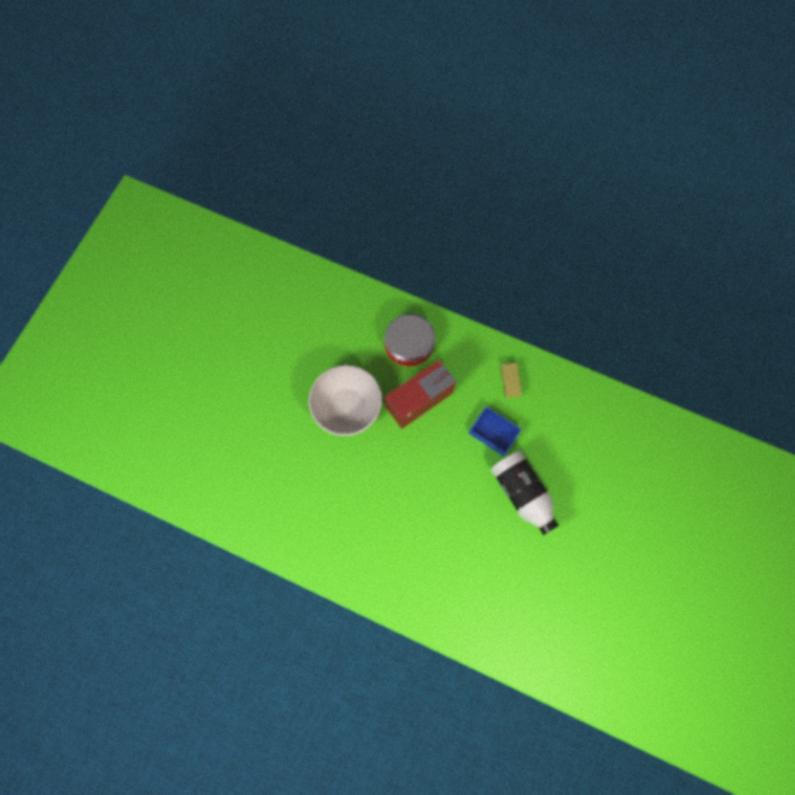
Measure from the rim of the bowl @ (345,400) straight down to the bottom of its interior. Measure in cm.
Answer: 4.1 centimetres
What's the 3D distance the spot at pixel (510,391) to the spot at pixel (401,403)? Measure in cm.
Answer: 19.1 centimetres
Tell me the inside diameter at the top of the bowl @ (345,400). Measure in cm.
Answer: 11.2 centimetres
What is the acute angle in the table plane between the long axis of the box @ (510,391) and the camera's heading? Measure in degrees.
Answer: 6°
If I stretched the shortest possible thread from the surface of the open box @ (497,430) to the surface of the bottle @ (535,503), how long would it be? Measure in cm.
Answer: 0.9 centimetres
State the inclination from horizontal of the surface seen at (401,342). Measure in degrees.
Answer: 0°
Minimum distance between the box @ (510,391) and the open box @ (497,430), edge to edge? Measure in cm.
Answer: 3.6 centimetres
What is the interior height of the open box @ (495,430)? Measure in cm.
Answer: 1.8 centimetres
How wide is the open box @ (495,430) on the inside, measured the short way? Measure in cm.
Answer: 4.4 centimetres
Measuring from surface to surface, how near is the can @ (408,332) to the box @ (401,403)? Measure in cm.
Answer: 2.7 centimetres
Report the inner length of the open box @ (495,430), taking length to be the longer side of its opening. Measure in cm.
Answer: 6.4 centimetres
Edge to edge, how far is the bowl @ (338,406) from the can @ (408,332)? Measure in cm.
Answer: 5.4 centimetres
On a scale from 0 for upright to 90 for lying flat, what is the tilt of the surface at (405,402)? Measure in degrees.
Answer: 90°
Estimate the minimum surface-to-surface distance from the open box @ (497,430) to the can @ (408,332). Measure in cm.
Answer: 12.7 centimetres
